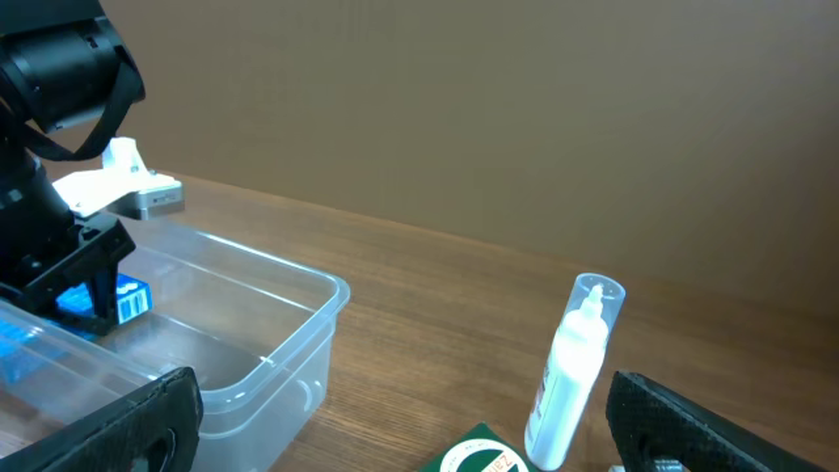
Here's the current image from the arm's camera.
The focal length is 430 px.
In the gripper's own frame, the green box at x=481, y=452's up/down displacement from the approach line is seventeen centimetres down.
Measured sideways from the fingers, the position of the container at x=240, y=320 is fifteen centimetres left.
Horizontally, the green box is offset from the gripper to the right.
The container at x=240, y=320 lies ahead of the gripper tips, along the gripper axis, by twenty-three centimetres.
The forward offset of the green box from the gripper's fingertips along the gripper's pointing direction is twelve centimetres.
